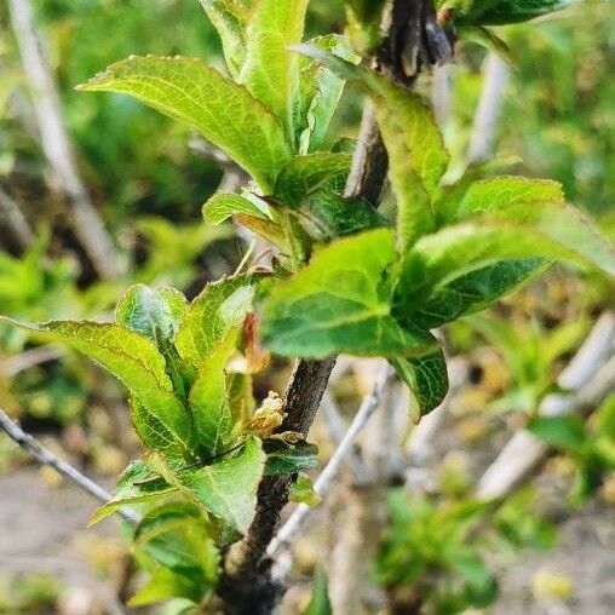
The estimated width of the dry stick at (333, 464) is 0.3 centimeters.
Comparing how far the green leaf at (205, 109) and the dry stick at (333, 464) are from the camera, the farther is the dry stick.
